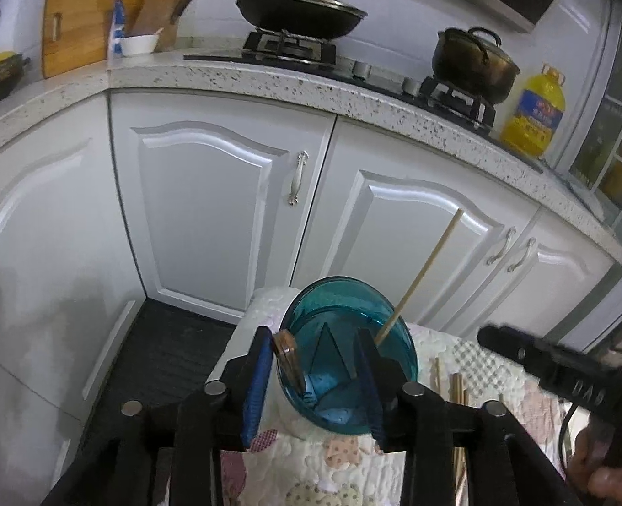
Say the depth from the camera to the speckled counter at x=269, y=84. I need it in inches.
Estimated at 14.0 inches.
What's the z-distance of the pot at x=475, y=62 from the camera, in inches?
17.3 inches.
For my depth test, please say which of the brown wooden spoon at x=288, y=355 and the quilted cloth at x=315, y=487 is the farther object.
That would be the quilted cloth.
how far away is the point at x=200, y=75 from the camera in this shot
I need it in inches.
Depth: 13.8 inches.
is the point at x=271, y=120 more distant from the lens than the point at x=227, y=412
yes
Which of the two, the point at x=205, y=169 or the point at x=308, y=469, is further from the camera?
I'd go with the point at x=205, y=169.
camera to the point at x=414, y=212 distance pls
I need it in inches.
Roughly 19.4 inches.
